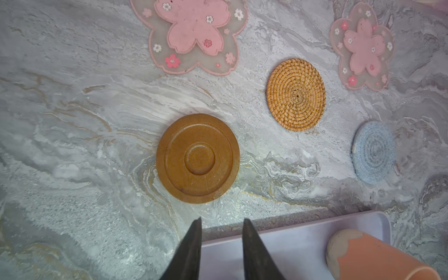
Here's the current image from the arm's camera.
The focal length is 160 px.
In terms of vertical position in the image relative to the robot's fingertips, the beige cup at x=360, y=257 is further down.
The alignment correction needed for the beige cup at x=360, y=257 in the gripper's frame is 7in to the right and 6in down.
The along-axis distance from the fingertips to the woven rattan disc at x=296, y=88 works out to 8in.
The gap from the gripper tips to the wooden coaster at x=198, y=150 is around 5in.
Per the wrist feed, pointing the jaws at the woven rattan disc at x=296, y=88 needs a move up.
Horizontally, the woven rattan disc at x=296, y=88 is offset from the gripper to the right.
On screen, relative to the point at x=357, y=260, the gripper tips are higher.
